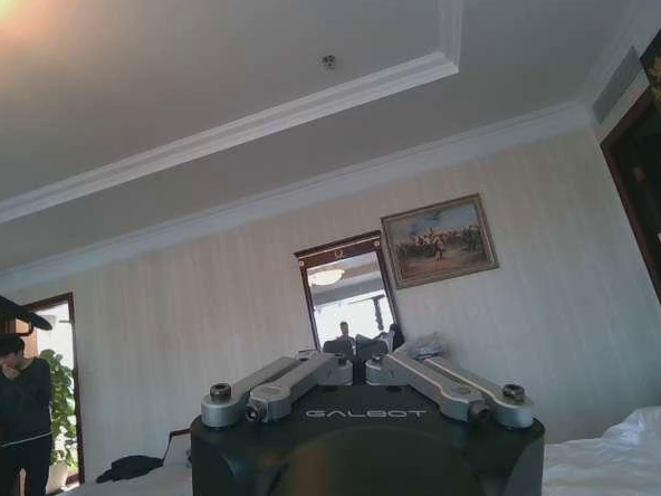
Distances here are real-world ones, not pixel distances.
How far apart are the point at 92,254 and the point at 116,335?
2.877ft

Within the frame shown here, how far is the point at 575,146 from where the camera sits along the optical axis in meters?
3.386

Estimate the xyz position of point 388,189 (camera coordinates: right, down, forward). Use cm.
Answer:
(48.5, -49.4, 369.8)

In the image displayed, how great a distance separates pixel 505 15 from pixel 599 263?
1936 millimetres

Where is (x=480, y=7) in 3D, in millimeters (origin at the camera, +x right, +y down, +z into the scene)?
(760, -1219, 2192)

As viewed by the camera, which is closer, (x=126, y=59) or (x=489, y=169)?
(x=126, y=59)

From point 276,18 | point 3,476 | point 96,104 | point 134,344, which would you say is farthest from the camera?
point 134,344

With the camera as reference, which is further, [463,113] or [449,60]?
[463,113]

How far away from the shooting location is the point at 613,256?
3183 mm

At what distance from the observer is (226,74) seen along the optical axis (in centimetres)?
246.4

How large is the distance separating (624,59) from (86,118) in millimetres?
3317

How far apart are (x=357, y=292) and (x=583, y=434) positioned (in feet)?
6.165

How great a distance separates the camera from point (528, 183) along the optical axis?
3427 mm

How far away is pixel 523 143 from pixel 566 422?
2.121 metres

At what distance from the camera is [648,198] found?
307.5cm

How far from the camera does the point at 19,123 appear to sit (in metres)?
2.510

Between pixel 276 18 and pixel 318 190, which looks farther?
pixel 318 190

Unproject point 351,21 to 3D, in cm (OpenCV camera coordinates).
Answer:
(10.8, -118.5, 227.4)

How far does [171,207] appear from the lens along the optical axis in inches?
148.39

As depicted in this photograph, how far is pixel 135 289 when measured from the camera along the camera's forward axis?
163.13 inches

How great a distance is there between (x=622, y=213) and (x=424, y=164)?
151.3cm

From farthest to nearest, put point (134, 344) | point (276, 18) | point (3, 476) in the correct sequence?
1. point (134, 344)
2. point (3, 476)
3. point (276, 18)

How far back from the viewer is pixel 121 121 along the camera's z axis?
2.681 metres
